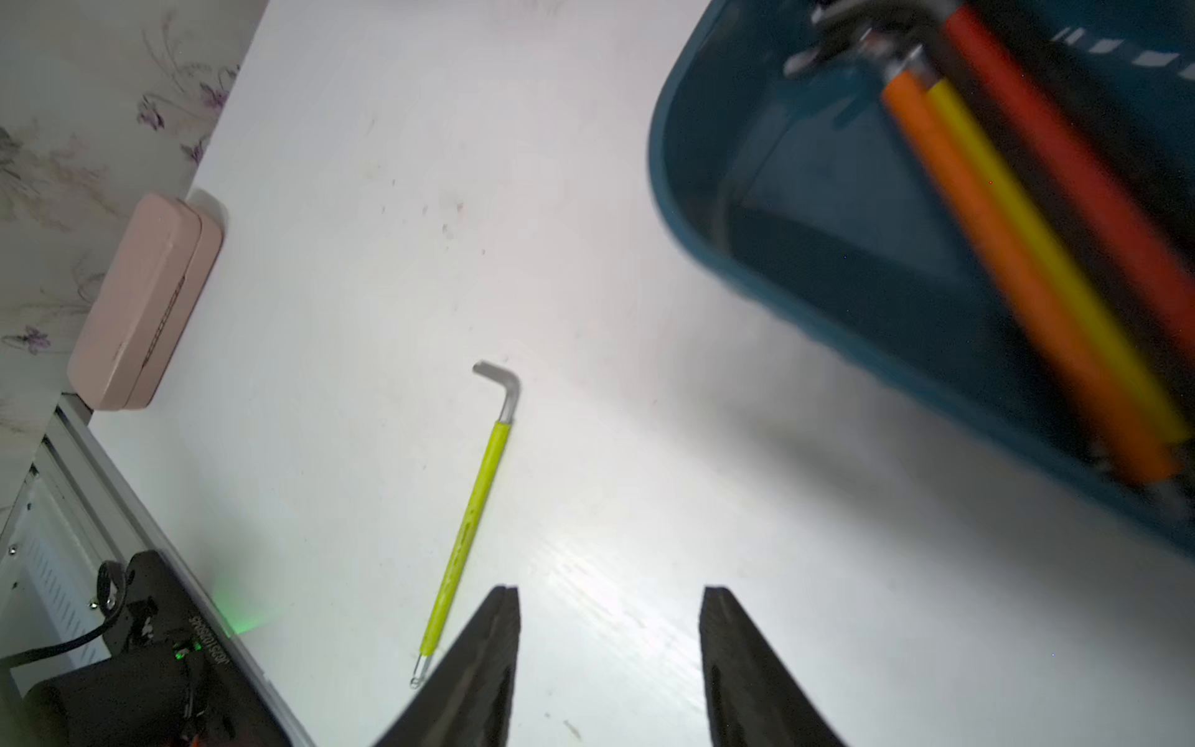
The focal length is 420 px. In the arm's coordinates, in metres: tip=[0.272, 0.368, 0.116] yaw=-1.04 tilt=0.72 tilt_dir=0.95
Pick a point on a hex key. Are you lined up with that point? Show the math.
Hex key: at (468, 523)
Spot straight below the gripper: (675, 534)
Error right in the picture ≈ -0.109 m
Error up in the picture ≈ -0.001 m
Picture right, in the arm's axes = (cos(yaw), sin(yaw)) = (cos(-1.04), sin(-1.04)) = (0.506, -0.862)
Picture up, in the arm's axes = (-sin(yaw), cos(yaw)) = (0.862, 0.506)
Move = error right × picture right + error up × picture up = -0.109 × (0.506, -0.862) + (-0.001) × (0.862, 0.506) = (-0.056, 0.093) m
New position = tip + move = (0.272, 0.368) + (-0.056, 0.093) = (0.216, 0.461) m
Length of the move = √((-0.056)² + 0.093²) = 0.109 m
Lined up (within 0.02 m)? 0.109 ≥ 0.02, so no
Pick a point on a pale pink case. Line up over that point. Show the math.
Pale pink case: at (139, 304)
Spot straight below the gripper: (675, 534)
Error right in the picture ≈ -0.399 m
Error up in the picture ≈ 0.134 m
Picture right, in the arm's axes = (cos(yaw), sin(yaw)) = (cos(-1.04), sin(-1.04)) = (0.506, -0.862)
Picture up, in the arm's axes = (-sin(yaw), cos(yaw)) = (0.862, 0.506)
Move = error right × picture right + error up × picture up = -0.399 × (0.506, -0.862) + 0.134 × (0.862, 0.506) = (-0.086, 0.412) m
New position = tip + move = (0.272, 0.368) + (-0.086, 0.412) = (0.186, 0.780) m
Length of the move = √((-0.086)² + 0.412²) = 0.421 m
Lined up already (within 0.02 m)? 0.421 ≥ 0.02, so no
